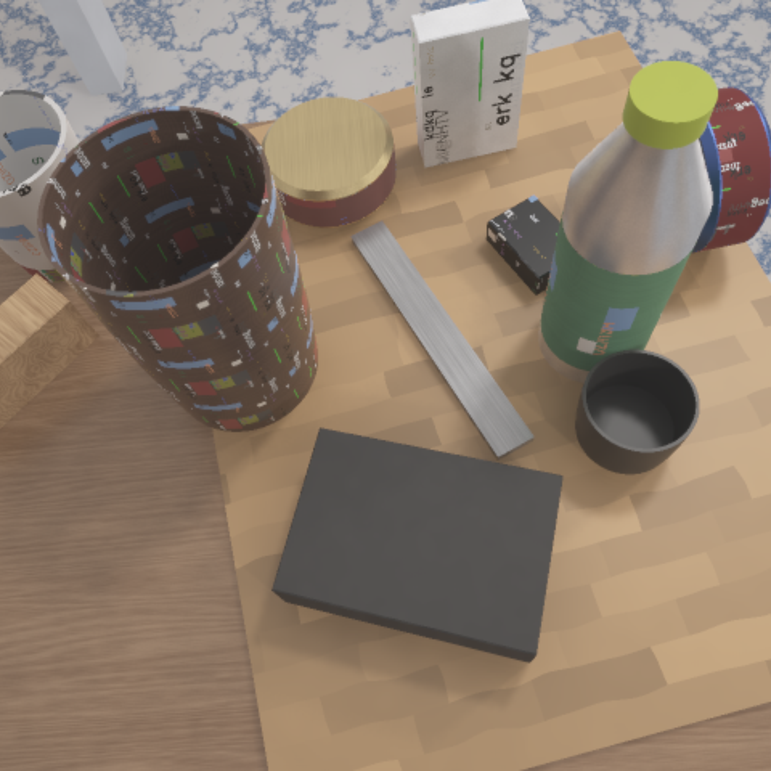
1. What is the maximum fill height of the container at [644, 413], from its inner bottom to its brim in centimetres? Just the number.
3.5
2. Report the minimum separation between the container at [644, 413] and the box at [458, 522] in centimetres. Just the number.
2.7
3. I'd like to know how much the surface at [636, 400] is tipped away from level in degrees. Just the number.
0
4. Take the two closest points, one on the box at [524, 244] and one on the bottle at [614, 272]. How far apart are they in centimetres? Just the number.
1.0
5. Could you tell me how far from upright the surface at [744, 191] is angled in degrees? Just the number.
34
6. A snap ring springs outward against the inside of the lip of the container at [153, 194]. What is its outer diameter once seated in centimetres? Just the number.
9.5
